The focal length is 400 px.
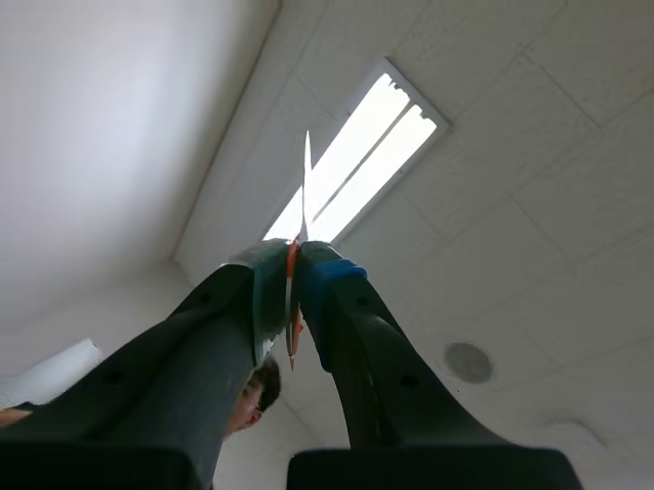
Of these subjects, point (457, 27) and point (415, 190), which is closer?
point (457, 27)

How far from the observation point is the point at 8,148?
111.1 centimetres

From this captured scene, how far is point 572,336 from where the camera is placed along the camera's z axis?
1268mm

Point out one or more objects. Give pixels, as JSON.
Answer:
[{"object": "thin strip", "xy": [304, 184]}]

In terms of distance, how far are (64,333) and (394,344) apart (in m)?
2.484

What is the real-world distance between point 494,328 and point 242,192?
4.041 ft

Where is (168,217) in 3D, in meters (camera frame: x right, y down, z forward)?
(-0.859, -0.129, 2.070)

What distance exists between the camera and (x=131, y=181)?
160.9cm

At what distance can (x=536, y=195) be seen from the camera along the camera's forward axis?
1.168 meters

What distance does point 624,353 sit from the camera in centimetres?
119.6

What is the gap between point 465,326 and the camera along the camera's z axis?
4.877 feet

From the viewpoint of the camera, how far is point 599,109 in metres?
1.003

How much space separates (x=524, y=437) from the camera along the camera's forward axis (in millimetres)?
1542

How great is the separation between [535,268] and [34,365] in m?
2.284

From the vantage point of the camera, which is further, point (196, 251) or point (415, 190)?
point (196, 251)

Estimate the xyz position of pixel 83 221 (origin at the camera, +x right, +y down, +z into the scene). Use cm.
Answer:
(-101.7, -8.9, 160.8)

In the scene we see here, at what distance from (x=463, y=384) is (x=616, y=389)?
525 millimetres

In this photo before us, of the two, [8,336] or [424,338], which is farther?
[8,336]
